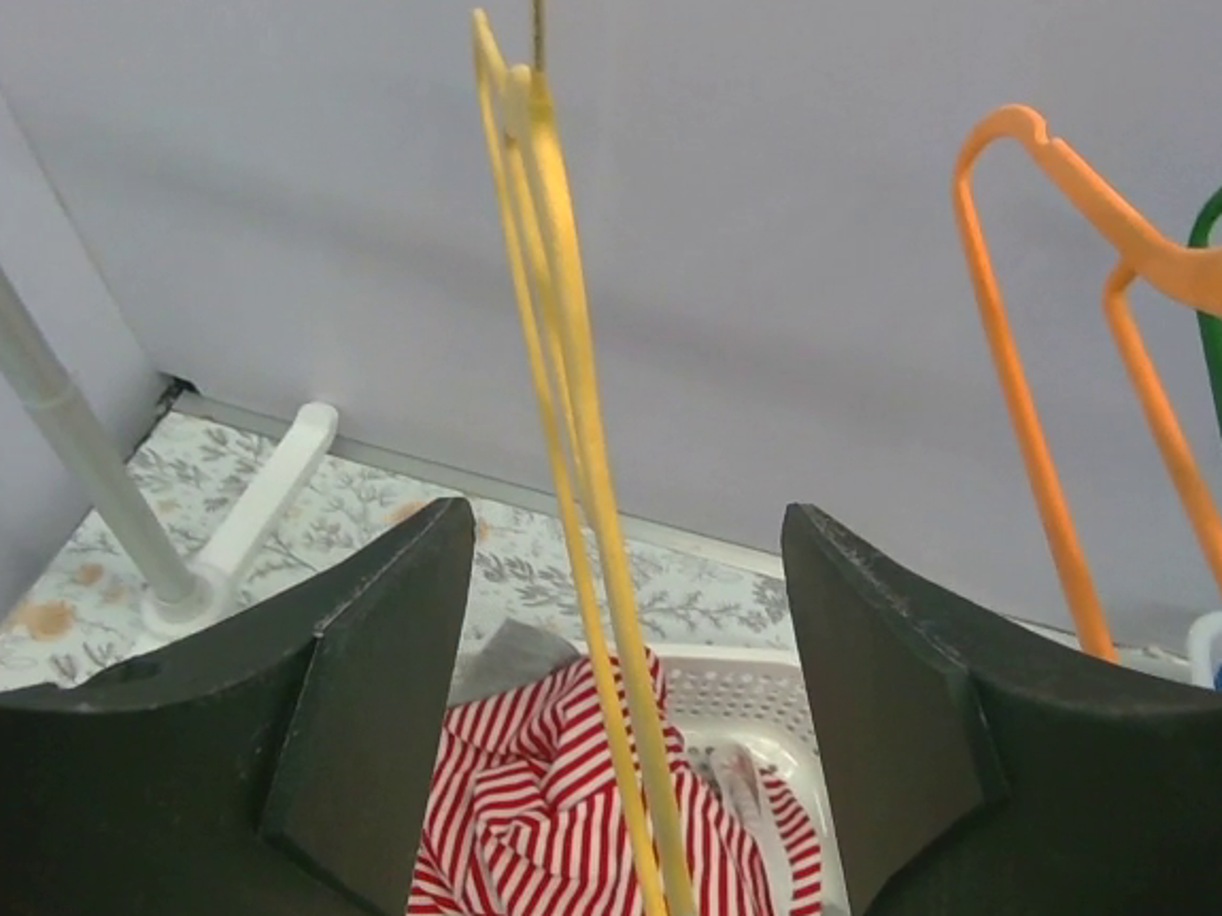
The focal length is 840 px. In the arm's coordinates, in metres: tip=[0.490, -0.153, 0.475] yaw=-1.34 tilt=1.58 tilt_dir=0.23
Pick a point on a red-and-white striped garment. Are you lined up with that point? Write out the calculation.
Red-and-white striped garment: at (525, 842)
Spot straight below the gripper: (532, 897)
Error right in the image ≈ -0.006 m
Error up in the image ≈ 0.024 m
Image right, in the arm's axes = (cos(yaw), sin(yaw)) = (cos(-1.34), sin(-1.34)) = (0.229, -0.973)
Image up, in the arm's axes = (-sin(yaw), cos(yaw)) = (0.973, 0.229)
Move = error right * image right + error up * image up = -0.006 * (0.229, -0.973) + 0.024 * (0.973, 0.229) = (0.022, 0.011) m
New position = tip + move = (0.490, -0.153) + (0.022, 0.011) = (0.512, -0.142) m
Length of the move = sqrt(0.022^2 + 0.011^2) = 0.025 m
Lined up (within 0.02 m)? 0.025 >= 0.02, so no
